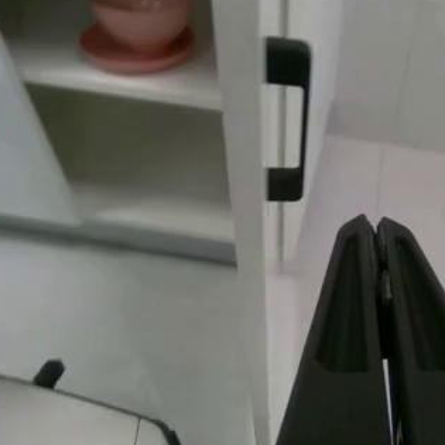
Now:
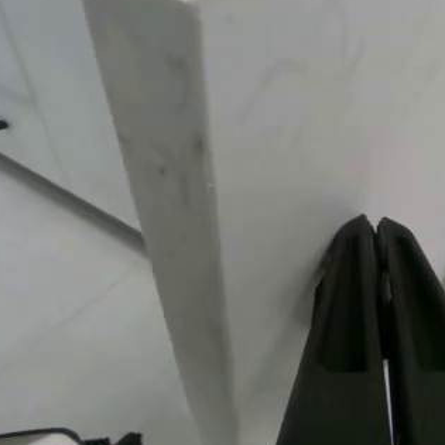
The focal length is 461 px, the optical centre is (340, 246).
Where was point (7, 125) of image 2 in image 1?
out of view
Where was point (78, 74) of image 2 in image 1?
out of view
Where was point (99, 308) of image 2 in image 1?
out of view
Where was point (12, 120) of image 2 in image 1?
out of view
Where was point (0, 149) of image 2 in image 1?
out of view
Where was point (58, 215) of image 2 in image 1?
out of view
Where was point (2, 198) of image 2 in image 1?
out of view
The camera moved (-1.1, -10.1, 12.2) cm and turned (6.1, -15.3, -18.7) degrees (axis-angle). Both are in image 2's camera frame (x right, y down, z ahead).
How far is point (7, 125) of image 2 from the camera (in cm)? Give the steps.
In image 1: out of view, so can't triangulate
Estimated depth ~ 101.4 cm
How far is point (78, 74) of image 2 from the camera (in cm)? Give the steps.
In image 1: out of view, so can't triangulate
Estimated depth ~ 74.4 cm
